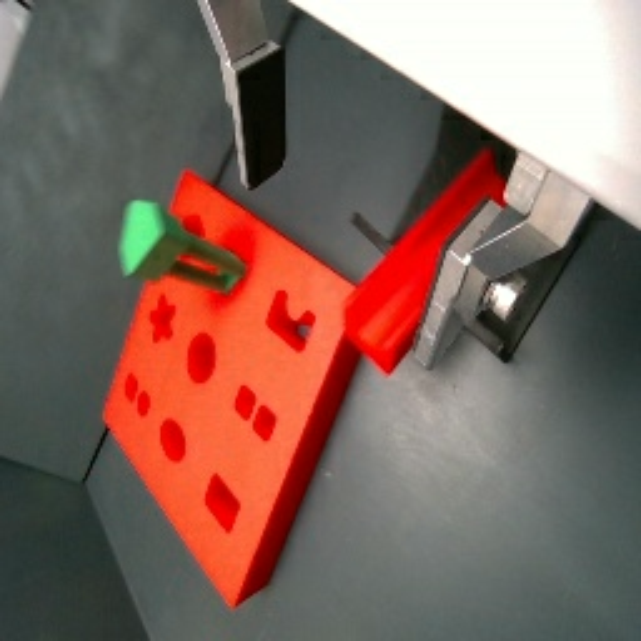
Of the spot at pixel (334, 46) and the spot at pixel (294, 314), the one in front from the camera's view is the spot at pixel (294, 314).
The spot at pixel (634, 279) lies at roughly 25.7 centimetres from the camera.
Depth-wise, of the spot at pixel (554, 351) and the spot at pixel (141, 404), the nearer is the spot at pixel (554, 351).
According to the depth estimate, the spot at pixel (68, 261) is 44.2 centimetres from the camera.
